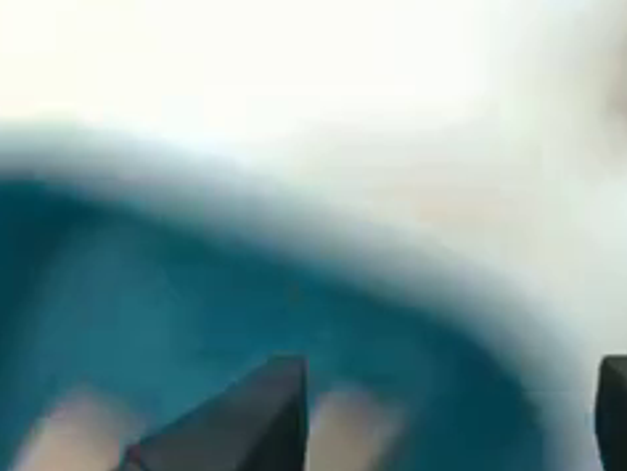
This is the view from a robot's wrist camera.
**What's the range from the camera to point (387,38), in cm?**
23.2

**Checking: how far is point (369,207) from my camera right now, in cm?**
23.7

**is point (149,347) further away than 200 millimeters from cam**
Yes.

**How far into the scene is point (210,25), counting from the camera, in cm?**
23.4

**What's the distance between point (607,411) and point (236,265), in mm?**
153

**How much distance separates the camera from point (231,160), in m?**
0.237

